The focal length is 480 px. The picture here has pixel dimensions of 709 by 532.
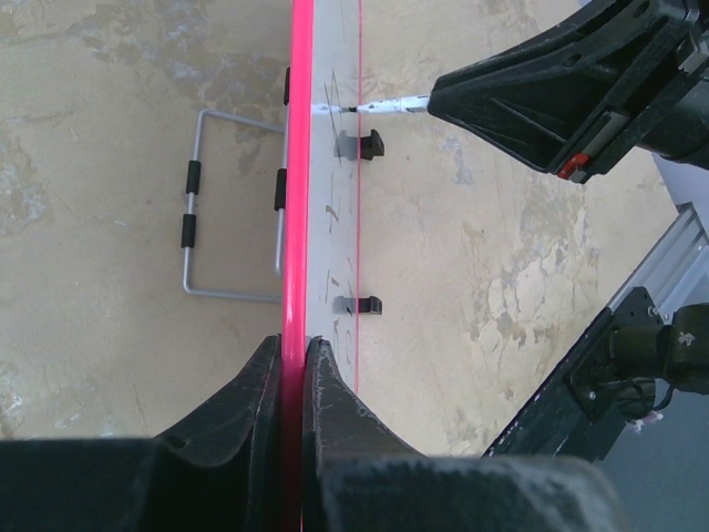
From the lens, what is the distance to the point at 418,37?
0.52 m

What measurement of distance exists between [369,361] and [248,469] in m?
0.38

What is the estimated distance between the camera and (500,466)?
34 millimetres

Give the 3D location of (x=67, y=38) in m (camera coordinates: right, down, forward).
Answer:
(-0.217, -0.171, 0.342)

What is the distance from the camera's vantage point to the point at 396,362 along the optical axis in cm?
45.6

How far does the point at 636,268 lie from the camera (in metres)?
0.67

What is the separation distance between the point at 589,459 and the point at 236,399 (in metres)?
0.60

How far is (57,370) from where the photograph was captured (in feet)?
1.03

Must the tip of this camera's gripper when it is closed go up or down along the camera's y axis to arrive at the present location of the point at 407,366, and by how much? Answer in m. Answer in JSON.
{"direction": "down", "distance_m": 0.071}

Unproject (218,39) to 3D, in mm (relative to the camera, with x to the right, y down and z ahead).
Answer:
(-118, -196, 404)

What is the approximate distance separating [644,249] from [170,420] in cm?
65.8

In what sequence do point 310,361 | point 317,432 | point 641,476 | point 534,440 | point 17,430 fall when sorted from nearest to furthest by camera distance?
point 317,432 → point 310,361 → point 17,430 → point 534,440 → point 641,476

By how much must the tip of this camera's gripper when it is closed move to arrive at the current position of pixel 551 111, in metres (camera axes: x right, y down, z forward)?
(0.124, -0.109, 0.117)

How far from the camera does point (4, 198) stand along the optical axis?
1.013 ft

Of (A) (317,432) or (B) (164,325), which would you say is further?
(B) (164,325)

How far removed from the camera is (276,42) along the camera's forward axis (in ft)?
1.42

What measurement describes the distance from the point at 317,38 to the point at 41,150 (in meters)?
0.28

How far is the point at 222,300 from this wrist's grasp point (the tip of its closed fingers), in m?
0.25

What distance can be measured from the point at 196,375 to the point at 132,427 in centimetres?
5.8

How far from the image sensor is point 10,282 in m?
0.30

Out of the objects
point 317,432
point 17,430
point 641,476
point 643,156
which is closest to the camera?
point 317,432

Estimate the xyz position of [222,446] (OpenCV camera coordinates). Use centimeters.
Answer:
(-2.0, 2.7, 6.9)

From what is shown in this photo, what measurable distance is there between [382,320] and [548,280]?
24.2 cm

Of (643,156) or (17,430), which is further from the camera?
(643,156)

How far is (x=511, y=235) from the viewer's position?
0.56 metres

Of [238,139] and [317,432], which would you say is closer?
[317,432]

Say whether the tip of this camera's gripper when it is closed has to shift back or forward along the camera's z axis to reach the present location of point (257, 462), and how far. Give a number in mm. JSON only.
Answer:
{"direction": "back", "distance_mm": 76}
